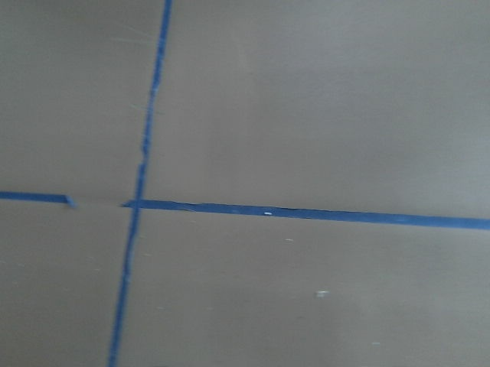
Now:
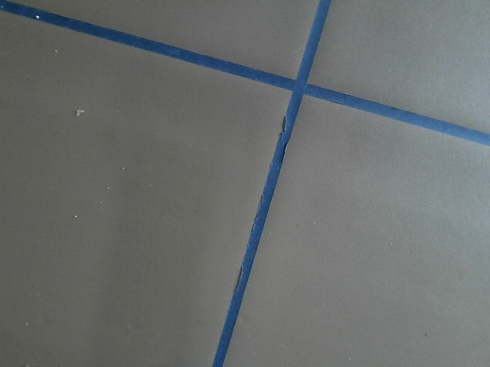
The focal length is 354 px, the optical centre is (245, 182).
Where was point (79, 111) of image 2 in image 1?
[320, 292]
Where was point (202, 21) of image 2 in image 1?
[421, 186]
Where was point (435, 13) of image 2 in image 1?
out of view
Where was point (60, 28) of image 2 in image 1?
[290, 219]
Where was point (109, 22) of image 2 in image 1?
[334, 205]
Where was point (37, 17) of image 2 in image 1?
[267, 213]
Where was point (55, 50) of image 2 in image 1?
[289, 239]
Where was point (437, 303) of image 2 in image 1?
out of view
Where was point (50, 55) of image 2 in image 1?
[285, 244]
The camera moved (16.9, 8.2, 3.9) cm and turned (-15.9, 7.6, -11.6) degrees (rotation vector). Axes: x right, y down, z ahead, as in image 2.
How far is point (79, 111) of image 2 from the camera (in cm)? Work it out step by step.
Same point in image 1: (320, 292)
Lens distortion: small
With the camera's turn undone = (320, 292) rotated by (15.9, -7.6, 11.6) degrees = (257, 197)
Shift in x = 257 − 79 = 178 px
Pixels from centre = 257 − 245 = 12 px
Depth = (focal length × move right − pixels from centre × move ahead) / shift = (354 × 16.9 − 12 × 3.9) / 178 = (5982.6 − 46.8) / 178 = 5935.8 / 178 = 33.3 cm
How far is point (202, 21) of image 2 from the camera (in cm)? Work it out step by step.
Same point in image 1: (421, 186)
Lens distortion: small
With the camera's turn undone = (421, 186) rotated by (15.9, -7.6, 11.6) degrees = (375, 119)
Shift in x = 375 − 202 = 173 px
Pixels from centre = 375 − 245 = 130 px
Depth = (focal length × move right − pixels from centre × move ahead) / shift = (354 × 16.9 − 130 × 3.9) / 173 = (5982.6 − 507) / 173 = 5475.6 / 173 = 31.7 cm
